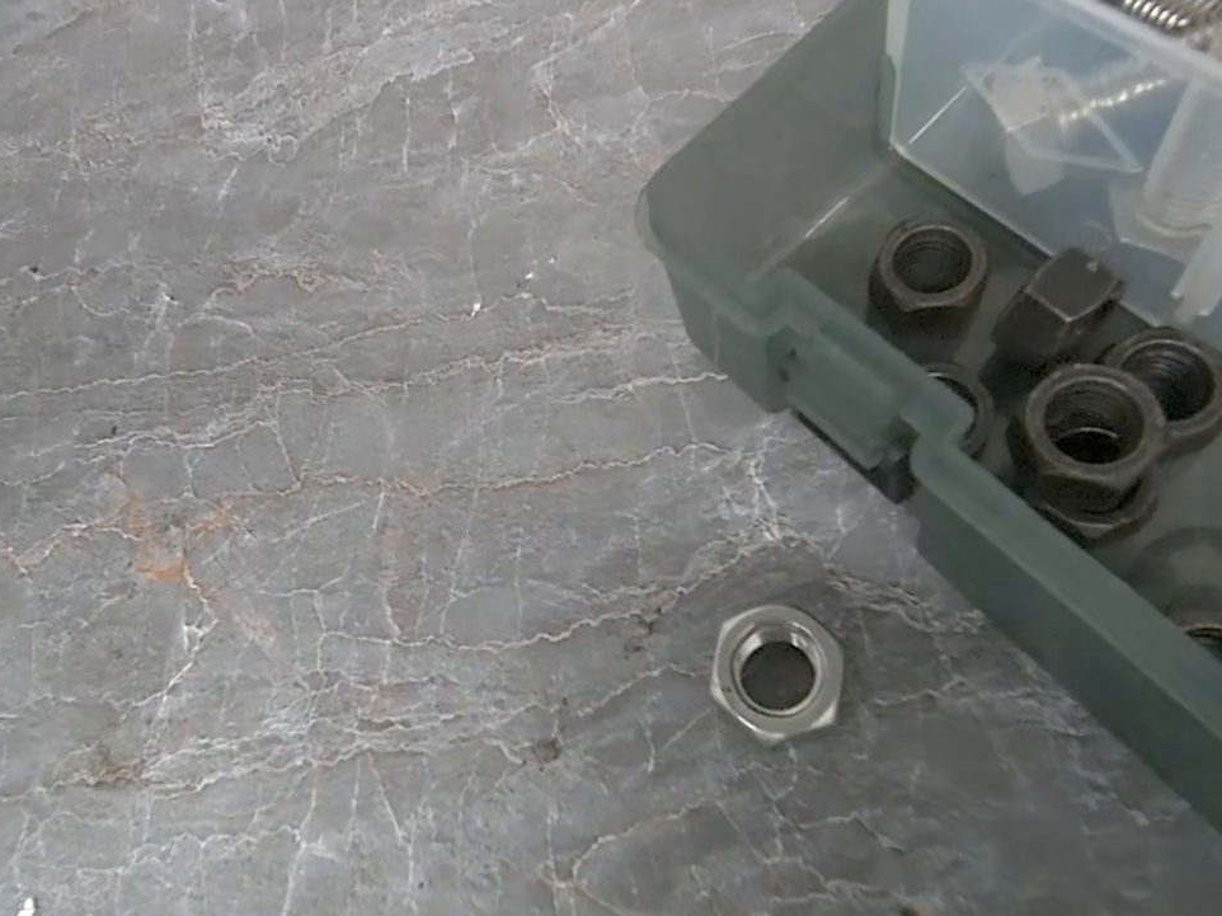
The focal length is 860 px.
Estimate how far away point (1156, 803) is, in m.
0.146
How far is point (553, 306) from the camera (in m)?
0.219
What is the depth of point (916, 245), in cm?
18.1
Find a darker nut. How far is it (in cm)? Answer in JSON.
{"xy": [1070, 291], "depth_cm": 15.7}
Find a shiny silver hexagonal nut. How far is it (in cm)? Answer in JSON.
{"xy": [774, 667], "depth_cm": 16.7}
